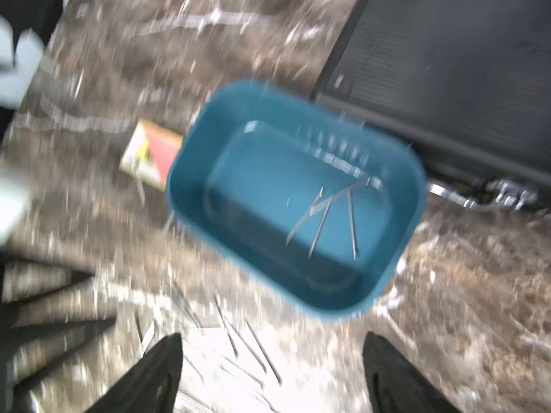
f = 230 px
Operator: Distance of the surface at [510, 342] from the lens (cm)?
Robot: Maybe 22.0 centimeters.
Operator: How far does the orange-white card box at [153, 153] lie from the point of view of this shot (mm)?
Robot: Depth: 326 millimeters.
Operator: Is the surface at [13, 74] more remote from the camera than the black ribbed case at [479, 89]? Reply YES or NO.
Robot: YES
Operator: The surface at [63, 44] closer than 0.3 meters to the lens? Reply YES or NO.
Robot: NO
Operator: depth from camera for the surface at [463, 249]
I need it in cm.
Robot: The depth is 24.1 centimeters.
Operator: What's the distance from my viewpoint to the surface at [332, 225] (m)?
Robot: Roughly 0.270 meters from the viewpoint.
